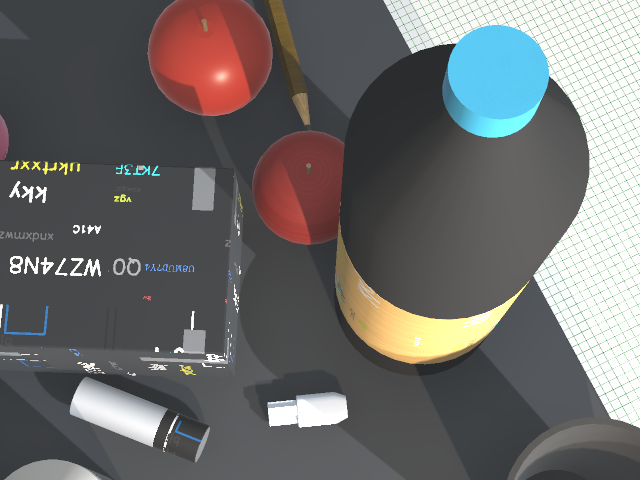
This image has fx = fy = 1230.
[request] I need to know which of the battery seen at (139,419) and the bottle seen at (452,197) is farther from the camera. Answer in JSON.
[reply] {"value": "battery"}
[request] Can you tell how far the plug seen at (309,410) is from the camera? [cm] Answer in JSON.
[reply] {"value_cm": 63.7}
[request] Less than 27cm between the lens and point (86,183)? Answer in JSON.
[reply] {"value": false}
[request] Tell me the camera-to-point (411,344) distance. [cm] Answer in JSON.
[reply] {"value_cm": 56.6}
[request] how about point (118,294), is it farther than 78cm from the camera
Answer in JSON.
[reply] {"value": false}
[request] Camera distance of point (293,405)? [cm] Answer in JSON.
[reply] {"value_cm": 64.0}
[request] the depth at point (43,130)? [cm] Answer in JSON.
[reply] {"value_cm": 68.8}
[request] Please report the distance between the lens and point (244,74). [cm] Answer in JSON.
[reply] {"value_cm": 64.4}
